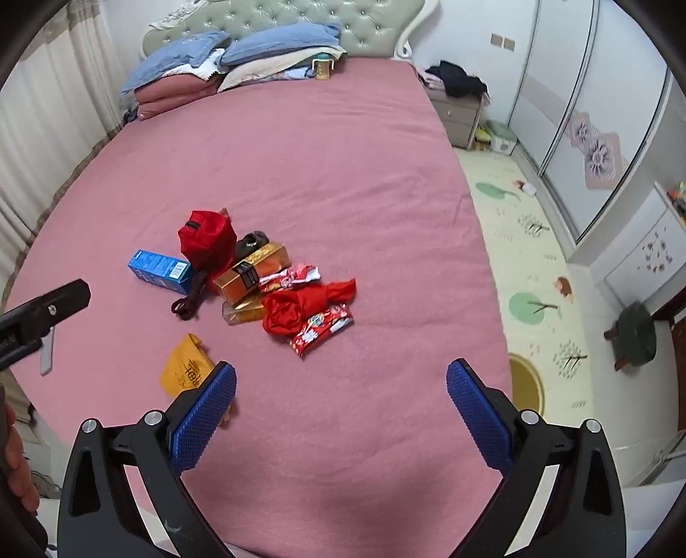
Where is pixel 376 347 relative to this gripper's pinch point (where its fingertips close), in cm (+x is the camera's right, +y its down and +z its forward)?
(4.8, 4.9, 24.0)

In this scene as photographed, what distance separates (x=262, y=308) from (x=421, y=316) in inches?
9.55

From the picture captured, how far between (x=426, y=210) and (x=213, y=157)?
0.625 metres

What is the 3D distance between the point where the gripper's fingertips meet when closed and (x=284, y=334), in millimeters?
232

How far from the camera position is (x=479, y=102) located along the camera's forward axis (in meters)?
1.173

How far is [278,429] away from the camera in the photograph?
311 mm

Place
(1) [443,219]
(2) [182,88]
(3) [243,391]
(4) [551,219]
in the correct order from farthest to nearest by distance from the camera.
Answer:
(4) [551,219] > (2) [182,88] > (1) [443,219] > (3) [243,391]

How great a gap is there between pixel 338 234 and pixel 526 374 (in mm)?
638

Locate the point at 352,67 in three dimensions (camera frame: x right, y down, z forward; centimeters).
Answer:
(5.9, -124.2, 109.8)

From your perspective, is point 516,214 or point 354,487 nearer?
point 354,487

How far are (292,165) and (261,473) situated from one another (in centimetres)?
63.2

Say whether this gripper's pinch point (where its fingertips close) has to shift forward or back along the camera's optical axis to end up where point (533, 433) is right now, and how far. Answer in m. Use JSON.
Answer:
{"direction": "back", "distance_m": 0.073}

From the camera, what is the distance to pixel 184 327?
1.277ft

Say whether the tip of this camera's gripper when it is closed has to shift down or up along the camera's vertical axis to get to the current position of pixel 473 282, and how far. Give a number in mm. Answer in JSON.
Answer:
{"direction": "up", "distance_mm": 47}

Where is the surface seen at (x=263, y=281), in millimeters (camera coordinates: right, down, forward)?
(-118, -11, 390)

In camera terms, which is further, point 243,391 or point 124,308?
point 124,308

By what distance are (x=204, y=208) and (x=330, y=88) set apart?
2.712 ft

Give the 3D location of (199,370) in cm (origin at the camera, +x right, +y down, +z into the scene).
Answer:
(-19.5, 11.2, 31.0)

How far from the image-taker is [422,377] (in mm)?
346

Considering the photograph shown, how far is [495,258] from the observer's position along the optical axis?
1.065 metres

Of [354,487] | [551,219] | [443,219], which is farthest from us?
[551,219]

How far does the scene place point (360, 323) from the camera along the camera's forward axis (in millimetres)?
389

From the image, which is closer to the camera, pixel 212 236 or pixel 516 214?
pixel 212 236

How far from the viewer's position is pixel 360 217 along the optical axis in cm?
49.3

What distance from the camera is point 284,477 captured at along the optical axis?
0.276 metres

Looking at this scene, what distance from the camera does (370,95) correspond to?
0.840 metres

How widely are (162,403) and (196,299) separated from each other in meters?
0.191
